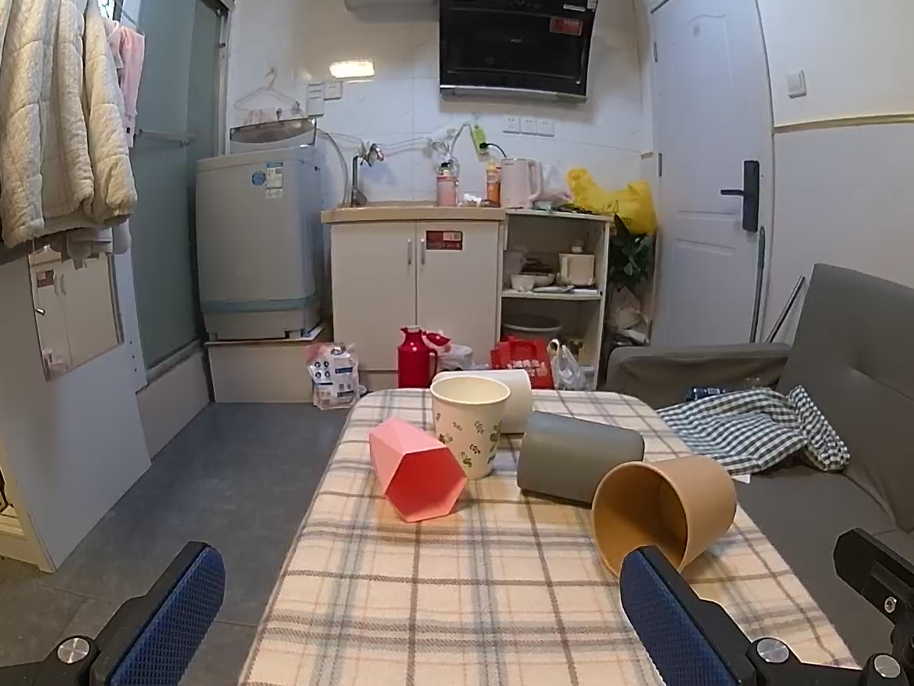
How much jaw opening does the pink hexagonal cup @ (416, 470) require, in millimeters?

61 mm

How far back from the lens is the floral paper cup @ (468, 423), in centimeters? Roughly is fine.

42 cm

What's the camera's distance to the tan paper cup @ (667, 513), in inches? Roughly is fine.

14 in

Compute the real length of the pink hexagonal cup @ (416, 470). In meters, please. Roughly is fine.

0.10 m

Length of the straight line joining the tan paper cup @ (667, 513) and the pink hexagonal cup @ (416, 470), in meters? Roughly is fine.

0.21 m

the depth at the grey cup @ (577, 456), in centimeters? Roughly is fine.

38 cm

